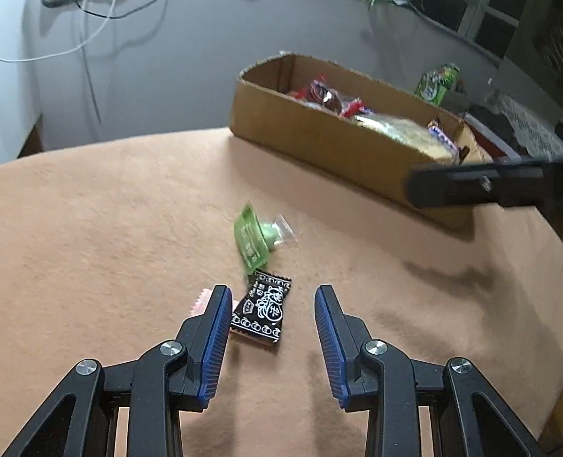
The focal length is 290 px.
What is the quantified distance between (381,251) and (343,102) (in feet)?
0.643

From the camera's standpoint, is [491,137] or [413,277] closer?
[413,277]

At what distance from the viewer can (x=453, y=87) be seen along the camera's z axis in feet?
2.434

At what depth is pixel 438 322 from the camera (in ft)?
0.607

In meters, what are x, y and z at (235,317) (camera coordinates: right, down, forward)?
(-0.024, 0.048, 0.149)

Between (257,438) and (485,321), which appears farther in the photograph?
(485,321)

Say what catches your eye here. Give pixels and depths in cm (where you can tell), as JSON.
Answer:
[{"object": "pink wrapper", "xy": [202, 300]}, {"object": "cardboard box", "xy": [326, 136], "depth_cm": 23.6}, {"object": "green candy", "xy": [253, 238], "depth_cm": 18.4}, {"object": "black candy", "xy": [263, 314], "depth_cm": 15.4}]

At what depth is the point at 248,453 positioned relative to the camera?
0.365 ft

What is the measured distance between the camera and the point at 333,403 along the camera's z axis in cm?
13.8

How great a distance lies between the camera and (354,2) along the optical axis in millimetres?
539

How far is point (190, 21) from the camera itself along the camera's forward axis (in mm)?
472

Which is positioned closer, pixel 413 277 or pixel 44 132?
pixel 413 277

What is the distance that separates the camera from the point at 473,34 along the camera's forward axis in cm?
140.8

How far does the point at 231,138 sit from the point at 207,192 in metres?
0.083

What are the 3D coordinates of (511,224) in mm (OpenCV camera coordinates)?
(312, -3, 300)

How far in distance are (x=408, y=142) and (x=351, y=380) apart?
0.866 feet

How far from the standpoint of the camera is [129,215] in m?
0.190

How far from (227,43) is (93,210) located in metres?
0.538
